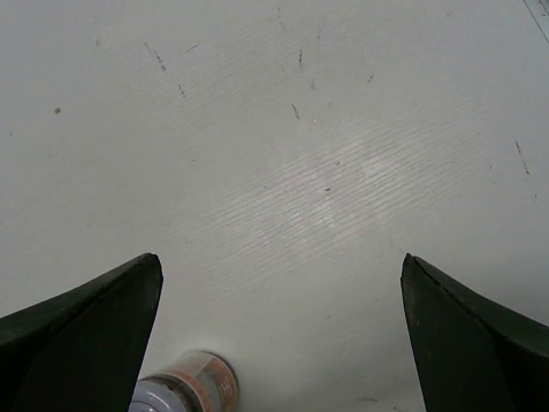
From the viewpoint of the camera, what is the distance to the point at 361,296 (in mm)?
339

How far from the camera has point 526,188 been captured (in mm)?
312

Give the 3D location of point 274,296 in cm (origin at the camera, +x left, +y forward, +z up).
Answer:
(0.0, 35.8, -7.2)

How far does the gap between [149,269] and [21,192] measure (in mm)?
359

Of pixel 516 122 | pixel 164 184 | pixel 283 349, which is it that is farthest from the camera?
pixel 164 184

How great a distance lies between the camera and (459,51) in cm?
33.3

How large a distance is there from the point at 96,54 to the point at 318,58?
0.688ft

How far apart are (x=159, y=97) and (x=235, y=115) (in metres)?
0.074

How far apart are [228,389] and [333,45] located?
280 millimetres

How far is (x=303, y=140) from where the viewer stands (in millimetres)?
362

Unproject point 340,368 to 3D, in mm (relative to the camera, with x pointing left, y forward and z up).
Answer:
(-50, 339, -124)

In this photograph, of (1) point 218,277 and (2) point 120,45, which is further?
(2) point 120,45

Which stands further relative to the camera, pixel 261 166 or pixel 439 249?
pixel 261 166

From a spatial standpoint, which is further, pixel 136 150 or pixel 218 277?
pixel 136 150

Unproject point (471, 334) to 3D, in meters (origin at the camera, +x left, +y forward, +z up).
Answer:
(-0.039, 0.087, -0.026)

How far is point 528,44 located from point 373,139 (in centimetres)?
13.1

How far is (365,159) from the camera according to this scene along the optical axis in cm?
34.7

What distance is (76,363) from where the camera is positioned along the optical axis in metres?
0.097

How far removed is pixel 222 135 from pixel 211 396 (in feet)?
0.669

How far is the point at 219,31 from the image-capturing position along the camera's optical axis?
1.285ft

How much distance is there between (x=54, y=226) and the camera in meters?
0.423

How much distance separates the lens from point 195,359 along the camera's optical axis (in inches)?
13.32

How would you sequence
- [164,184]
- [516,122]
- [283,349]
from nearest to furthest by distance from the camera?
[516,122]
[283,349]
[164,184]
